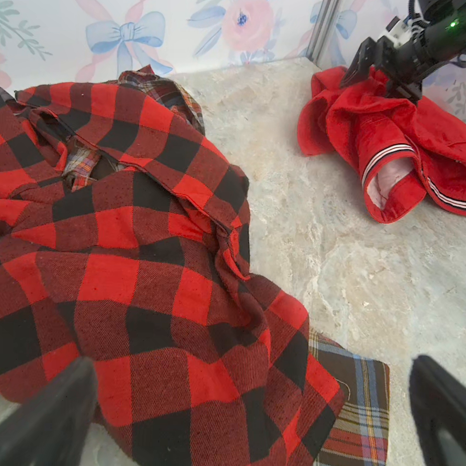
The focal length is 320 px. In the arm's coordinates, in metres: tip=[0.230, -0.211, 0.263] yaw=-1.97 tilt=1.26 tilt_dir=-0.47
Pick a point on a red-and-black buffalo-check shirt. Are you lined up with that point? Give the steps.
Red-and-black buffalo-check shirt: pixel (111, 269)
Where the gripper would land if lowered vertically: (198, 461)
Error right in the image ≈ -0.083 m
Error up in the image ≈ 0.112 m
Image right, in the arm's axes = (cos(yaw), sin(yaw)) = (cos(-1.97), sin(-1.97)) = (-0.389, -0.921)
Image up, in the arm's axes = (-sin(yaw), cos(yaw)) = (0.921, -0.389)
Move = error right * image right + error up * image up = -0.083 * (-0.389, -0.921) + 0.112 * (0.921, -0.389) = (0.135, 0.033) m
Goal = tip + move = (0.230, -0.211) + (0.135, 0.033) = (0.365, -0.178) m
Distance to move = sqrt(0.135^2 + 0.033^2) = 0.139 m
Lined up (within 0.02 m)? 0.139 >= 0.02, so no
